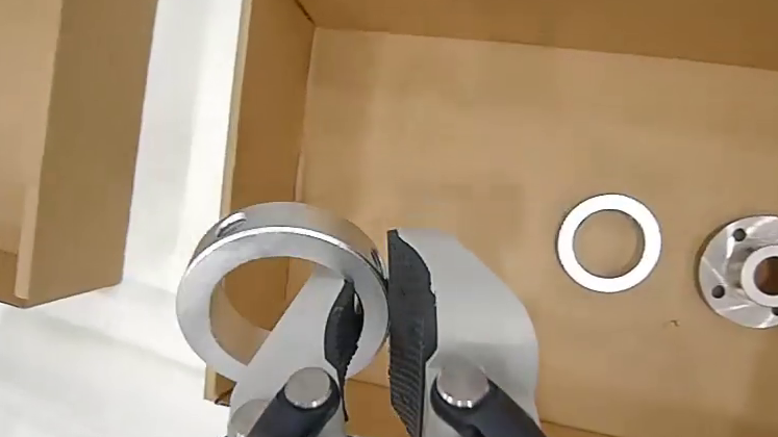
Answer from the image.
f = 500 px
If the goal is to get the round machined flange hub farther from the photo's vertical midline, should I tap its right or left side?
left

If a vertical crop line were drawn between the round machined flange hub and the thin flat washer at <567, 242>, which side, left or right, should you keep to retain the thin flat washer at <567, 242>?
left

